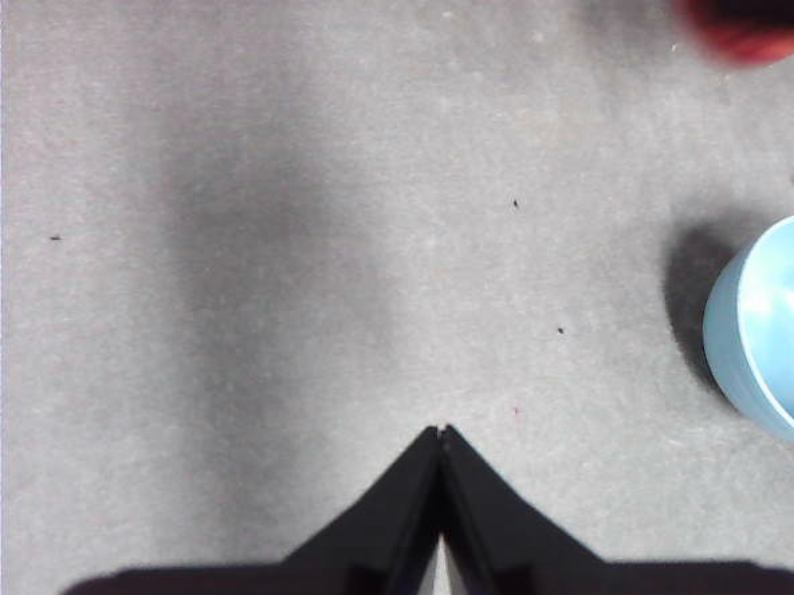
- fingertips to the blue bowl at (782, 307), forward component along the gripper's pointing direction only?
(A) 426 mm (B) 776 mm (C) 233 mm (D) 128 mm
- (C)
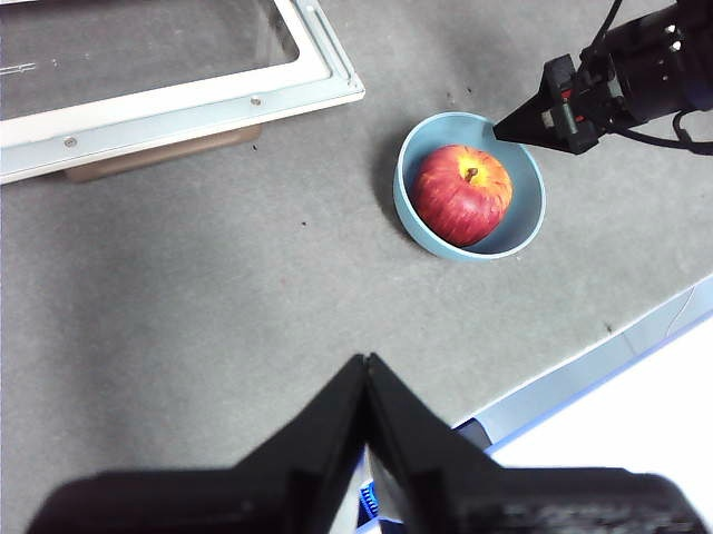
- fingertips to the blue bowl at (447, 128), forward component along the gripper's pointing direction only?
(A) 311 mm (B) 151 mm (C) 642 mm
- (A)
